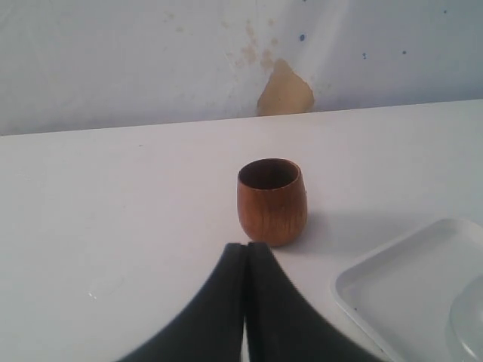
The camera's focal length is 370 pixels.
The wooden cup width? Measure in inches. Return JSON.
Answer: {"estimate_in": 2.9}
